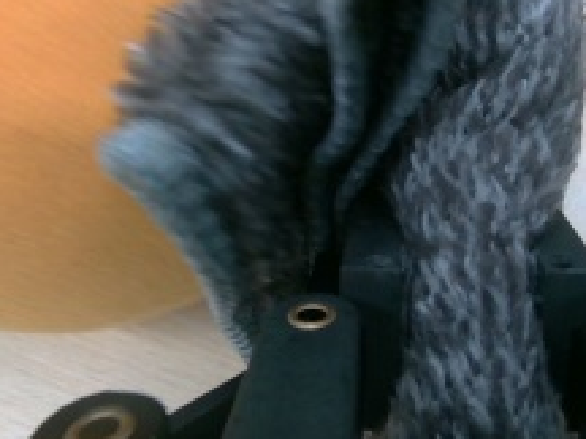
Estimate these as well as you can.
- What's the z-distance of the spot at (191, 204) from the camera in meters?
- 0.083m
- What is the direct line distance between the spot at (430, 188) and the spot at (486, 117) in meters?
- 0.013m
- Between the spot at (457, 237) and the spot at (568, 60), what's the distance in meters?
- 0.031m
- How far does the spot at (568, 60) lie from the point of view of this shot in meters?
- 0.079m
